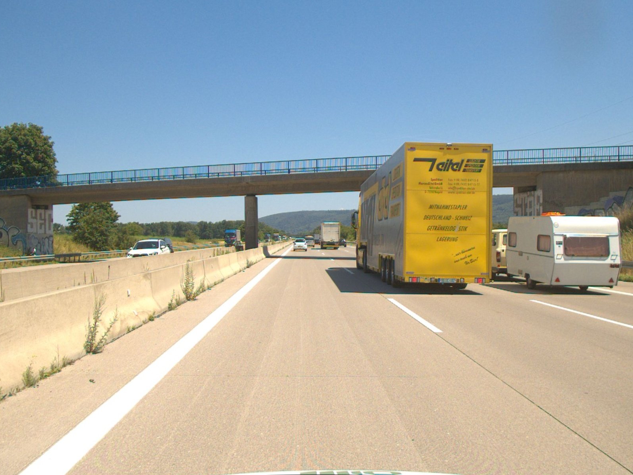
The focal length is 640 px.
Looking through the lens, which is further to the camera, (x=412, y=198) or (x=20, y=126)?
(x=20, y=126)

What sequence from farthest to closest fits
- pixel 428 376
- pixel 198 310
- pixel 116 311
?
pixel 198 310, pixel 116 311, pixel 428 376

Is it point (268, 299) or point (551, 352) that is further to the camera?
point (268, 299)

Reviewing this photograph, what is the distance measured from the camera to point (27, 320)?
23.0ft

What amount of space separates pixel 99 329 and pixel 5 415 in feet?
11.8

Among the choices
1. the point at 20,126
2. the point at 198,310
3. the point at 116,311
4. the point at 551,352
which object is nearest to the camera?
the point at 551,352

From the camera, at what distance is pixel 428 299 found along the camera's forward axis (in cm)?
1627

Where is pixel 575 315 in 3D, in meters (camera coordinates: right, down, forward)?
(5.28, 1.51, 13.06)

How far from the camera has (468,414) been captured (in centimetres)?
560

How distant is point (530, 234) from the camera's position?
20.6m

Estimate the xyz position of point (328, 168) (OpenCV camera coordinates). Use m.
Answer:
(0.90, -5.05, 49.26)

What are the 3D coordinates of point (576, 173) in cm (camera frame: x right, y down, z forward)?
(1777, -412, 4361)

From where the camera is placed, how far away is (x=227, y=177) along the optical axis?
51.9 metres

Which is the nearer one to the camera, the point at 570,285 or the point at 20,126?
the point at 570,285

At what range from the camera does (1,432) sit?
4971 mm

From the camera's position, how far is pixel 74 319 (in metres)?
8.43

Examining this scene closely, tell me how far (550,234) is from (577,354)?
11.0m

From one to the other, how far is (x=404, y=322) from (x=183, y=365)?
5149mm

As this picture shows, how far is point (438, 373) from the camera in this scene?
7.32 meters

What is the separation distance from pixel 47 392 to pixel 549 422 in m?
4.72

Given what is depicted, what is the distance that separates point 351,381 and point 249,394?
1194 mm

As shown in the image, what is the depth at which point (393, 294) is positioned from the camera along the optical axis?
1765 centimetres

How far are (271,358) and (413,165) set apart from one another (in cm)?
998
